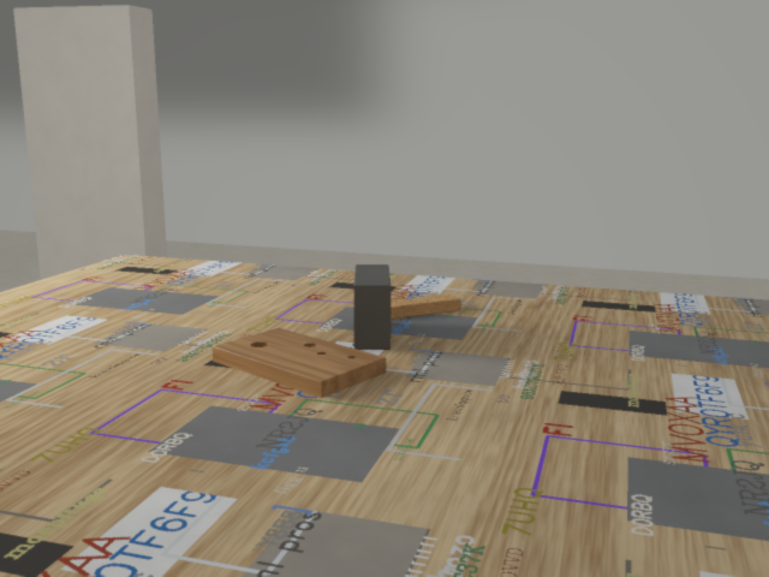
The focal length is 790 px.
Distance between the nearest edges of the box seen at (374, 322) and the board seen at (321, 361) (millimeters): 22
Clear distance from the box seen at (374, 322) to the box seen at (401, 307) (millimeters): 10
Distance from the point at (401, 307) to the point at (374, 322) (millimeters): 89
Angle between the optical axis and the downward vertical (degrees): 76
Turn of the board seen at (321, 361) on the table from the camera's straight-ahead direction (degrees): 49
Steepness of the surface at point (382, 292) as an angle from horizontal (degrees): 89
